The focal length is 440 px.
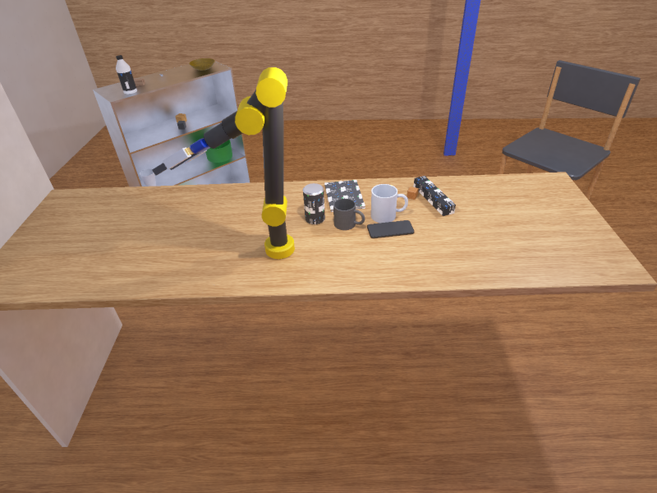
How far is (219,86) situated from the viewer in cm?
273.9

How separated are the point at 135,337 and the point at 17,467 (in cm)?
65.4

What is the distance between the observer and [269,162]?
1139 mm

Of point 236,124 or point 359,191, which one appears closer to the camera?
point 236,124

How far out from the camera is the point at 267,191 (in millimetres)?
1200

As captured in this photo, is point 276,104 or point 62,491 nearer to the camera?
point 276,104

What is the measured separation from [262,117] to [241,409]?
4.135 ft

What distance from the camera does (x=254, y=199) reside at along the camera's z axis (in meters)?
1.584

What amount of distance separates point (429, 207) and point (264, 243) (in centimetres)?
57.3

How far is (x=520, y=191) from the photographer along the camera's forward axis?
1.564 m

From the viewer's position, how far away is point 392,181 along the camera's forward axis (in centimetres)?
164.0

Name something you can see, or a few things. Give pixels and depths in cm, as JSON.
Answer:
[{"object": "box", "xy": [434, 195], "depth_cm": 149.4}, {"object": "can", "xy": [314, 204], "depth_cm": 139.7}, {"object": "mug", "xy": [385, 205], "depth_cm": 140.3}, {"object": "book", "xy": [344, 191], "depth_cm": 158.2}]

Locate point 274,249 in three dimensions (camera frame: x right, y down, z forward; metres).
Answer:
(-0.159, 0.008, 1.310)

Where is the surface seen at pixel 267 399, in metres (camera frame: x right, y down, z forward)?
(-0.255, 0.640, 1.855)

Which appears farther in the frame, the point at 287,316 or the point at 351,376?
the point at 287,316

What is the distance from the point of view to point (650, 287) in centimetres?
120.6

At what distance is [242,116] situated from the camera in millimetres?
1047

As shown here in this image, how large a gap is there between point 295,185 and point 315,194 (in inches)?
11.41
